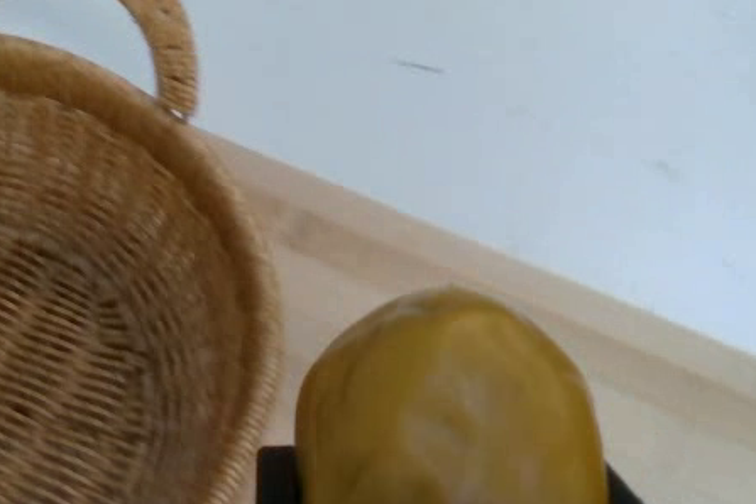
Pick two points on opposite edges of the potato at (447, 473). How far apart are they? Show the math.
True size ≈ 4.5 cm
Edges: (299, 480), (603, 466)
Apparent size = √((603 − 299)² + (480 − 466)²) = 304 px
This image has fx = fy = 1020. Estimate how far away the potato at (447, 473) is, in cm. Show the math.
Distance from the camera = focal length × true size / apparent size = 1020 × 4.5 / 304 = 15.1 cm
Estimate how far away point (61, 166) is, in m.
0.442
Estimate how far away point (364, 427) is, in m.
0.151
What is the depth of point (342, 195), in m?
0.479
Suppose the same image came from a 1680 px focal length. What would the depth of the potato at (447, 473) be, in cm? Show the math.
Distance from the camera = focal length × true size / apparent size = 1680 × 4.5 / 304 = 24.9 cm
